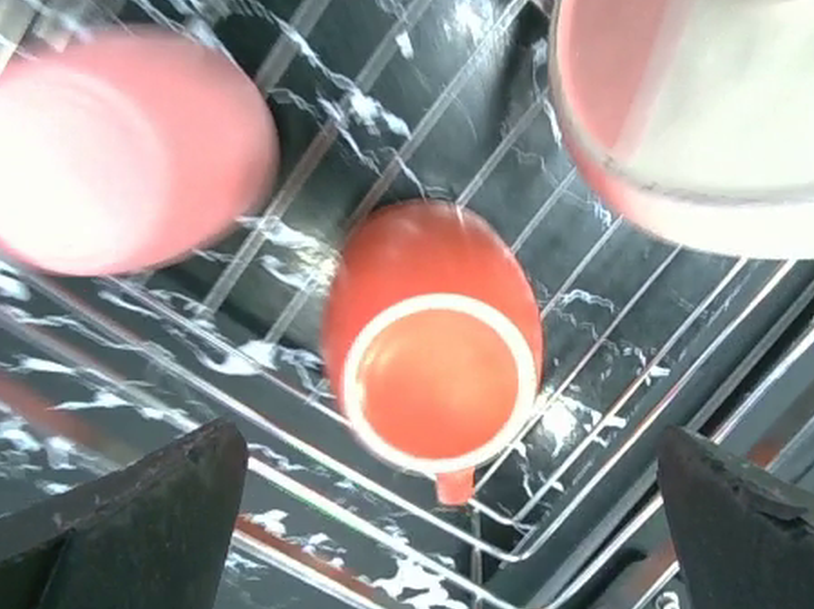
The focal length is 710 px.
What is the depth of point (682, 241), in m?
0.198
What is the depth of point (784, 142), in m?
0.176
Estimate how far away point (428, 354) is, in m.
0.209
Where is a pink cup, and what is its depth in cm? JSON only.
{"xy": [107, 145], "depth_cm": 17.4}
